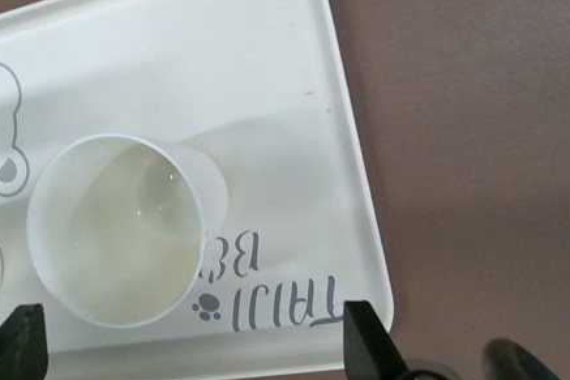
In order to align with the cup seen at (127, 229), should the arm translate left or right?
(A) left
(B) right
A
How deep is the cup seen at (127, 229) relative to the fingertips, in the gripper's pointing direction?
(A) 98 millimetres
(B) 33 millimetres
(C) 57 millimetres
A
